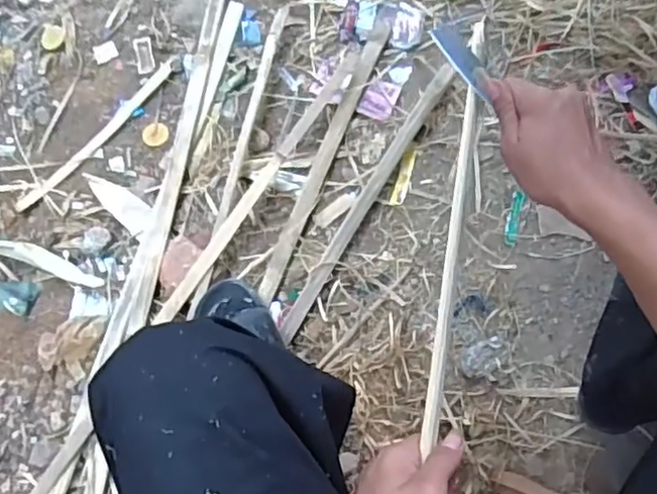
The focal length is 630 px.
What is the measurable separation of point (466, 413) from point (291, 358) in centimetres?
45.2

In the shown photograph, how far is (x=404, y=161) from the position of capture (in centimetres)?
91.5

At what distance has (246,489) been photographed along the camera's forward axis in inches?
13.74

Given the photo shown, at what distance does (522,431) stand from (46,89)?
842 mm

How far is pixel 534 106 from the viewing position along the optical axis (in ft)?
1.58

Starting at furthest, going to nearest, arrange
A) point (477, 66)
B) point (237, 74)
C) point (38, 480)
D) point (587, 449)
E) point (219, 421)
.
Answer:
point (237, 74) > point (38, 480) > point (587, 449) > point (477, 66) > point (219, 421)

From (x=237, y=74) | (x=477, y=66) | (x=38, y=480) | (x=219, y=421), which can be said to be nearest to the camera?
(x=219, y=421)

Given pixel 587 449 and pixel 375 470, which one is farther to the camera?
pixel 587 449

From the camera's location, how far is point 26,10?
104.6 centimetres

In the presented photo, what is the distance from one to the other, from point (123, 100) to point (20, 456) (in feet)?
1.72

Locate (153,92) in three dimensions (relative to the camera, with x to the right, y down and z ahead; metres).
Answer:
(-0.252, -0.221, 0.990)

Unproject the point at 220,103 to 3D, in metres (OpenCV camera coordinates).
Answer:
(-0.152, -0.202, 0.960)

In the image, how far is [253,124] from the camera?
0.92 m

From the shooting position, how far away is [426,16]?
3.117 feet

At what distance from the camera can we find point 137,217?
3.062 feet

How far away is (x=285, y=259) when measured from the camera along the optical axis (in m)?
0.88

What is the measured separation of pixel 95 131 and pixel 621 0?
2.534 ft

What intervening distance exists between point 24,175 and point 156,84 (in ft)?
0.77

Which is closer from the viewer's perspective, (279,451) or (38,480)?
(279,451)

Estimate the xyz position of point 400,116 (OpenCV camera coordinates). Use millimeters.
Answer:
(104, -182, 920)

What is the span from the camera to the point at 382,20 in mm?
955

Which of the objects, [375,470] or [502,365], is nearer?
[375,470]

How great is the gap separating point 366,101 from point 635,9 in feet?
1.27
